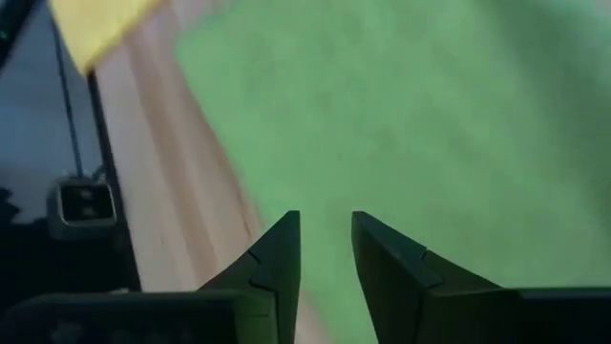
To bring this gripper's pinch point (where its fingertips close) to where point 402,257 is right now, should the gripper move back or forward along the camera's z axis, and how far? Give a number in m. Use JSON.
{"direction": "back", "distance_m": 0.038}

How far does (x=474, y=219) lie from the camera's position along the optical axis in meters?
0.149

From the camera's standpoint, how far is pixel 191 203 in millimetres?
252

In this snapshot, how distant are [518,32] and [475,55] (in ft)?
0.065

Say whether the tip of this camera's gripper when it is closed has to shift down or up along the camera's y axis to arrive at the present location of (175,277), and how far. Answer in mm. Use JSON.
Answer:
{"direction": "down", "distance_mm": 68}

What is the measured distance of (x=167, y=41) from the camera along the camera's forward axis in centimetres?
29.6

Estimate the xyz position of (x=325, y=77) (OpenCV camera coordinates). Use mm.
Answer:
(14, -60, 201)

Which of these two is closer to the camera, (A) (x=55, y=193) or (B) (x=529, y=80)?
(B) (x=529, y=80)

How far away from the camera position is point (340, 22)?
0.199m

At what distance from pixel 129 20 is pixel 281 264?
371mm

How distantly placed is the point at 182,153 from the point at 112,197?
0.093m

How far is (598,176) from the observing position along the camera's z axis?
0.128m

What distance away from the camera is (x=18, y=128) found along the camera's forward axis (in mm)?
463

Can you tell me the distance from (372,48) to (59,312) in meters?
0.189

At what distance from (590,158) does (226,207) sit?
20.8cm

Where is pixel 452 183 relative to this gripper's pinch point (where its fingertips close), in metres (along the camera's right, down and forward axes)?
(0.065, -0.012, 0.046)

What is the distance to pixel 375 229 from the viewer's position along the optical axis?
0.089 meters

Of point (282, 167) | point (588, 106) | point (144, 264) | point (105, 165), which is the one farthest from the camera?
point (105, 165)

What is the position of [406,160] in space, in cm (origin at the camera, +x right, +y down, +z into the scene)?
(5.6, -0.6, 16.9)

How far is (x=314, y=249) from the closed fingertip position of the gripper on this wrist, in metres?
0.087

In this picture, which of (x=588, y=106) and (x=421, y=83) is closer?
(x=588, y=106)

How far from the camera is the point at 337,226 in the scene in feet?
0.607

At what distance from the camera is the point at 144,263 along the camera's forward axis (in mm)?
275

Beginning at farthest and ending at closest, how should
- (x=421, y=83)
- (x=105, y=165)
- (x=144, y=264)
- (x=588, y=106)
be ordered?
(x=105, y=165) → (x=144, y=264) → (x=421, y=83) → (x=588, y=106)

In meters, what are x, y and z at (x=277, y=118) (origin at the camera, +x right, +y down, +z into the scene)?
(-0.018, -0.037, 0.217)

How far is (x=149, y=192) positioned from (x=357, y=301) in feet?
0.687

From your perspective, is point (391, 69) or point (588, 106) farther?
point (391, 69)
